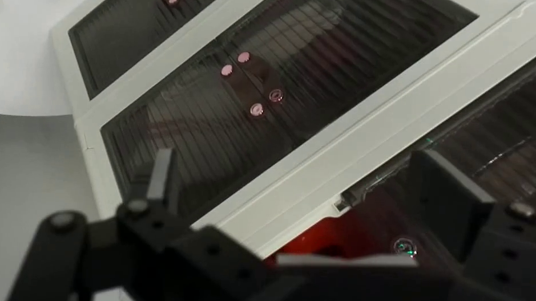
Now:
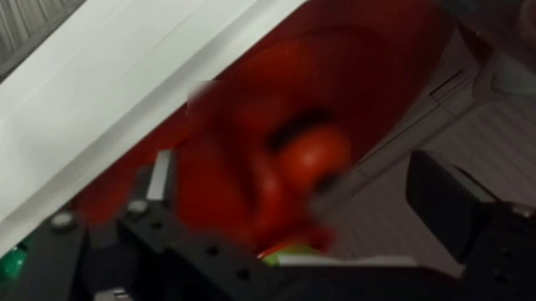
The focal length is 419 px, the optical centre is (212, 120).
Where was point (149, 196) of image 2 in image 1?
on the gripper
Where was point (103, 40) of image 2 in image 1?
[236, 220]
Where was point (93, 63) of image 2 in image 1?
[232, 231]
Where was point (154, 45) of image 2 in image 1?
[260, 227]
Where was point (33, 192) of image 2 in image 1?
hidden
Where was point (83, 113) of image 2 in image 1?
hidden
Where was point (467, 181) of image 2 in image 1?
on the gripper
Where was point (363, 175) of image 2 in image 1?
hidden
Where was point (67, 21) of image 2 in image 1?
[217, 207]
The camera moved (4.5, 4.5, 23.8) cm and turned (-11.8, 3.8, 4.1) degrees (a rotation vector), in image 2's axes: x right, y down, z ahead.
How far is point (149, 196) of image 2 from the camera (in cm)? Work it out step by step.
Match in image 1: it moves with the camera, so can't triangulate
Depth ≈ 12.6 cm
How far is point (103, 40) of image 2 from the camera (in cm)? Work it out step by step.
Match in image 1: (236, 220)
Lens distortion: small
Without the rotation = (236, 220) rotated by (11.8, -3.8, -4.1) degrees = (212, 131)
Disparity in x = 212 − 103 = 109 px
Pixels from centre = 212 − 212 = 0 px
Depth = (focal length × move right − pixels from centre × move ahead) / disparity = (419 × 4.5 − 0 × 23.8) / 109 = (1885.5 − 0) / 109 = 1885.5 / 109 = 17.3 cm
